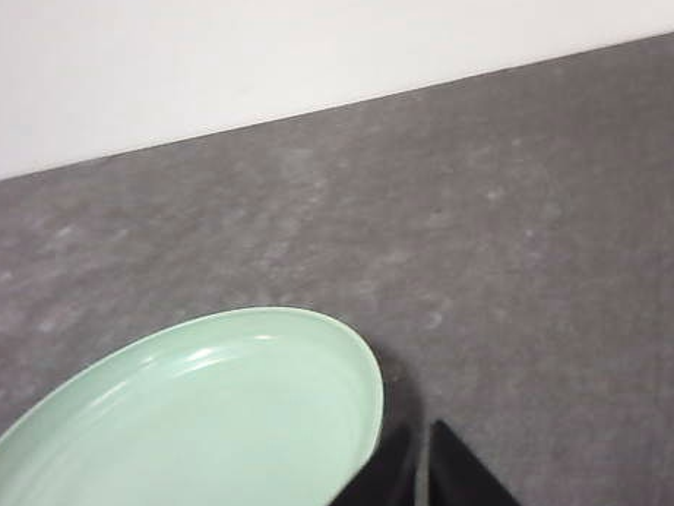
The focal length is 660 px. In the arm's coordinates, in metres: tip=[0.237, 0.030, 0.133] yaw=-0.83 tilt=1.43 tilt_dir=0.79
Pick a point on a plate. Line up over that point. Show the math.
Plate: pixel (158, 478)
Where the gripper would land: below the picture
Error right in the picture ≈ -0.158 m
Error up in the picture ≈ 0.127 m
Picture right, in the arm's axes = (cos(yaw), sin(yaw)) = (cos(-0.83), sin(-0.83)) = (0.675, -0.738)
Picture up, in the arm's axes = (-sin(yaw), cos(yaw)) = (0.738, 0.675)
Move = error right * picture right + error up * picture up = -0.158 * (0.675, -0.738) + 0.127 * (0.738, 0.675) = (-0.013, 0.202) m
Target = tip + move = (0.237, 0.030) + (-0.013, 0.202) = (0.224, 0.232) m
Length of the move = sqrt((-0.013)^2 + 0.202^2) = 0.202 m
Already lined up (within 0.02 m)? 0.202 >= 0.02, so no
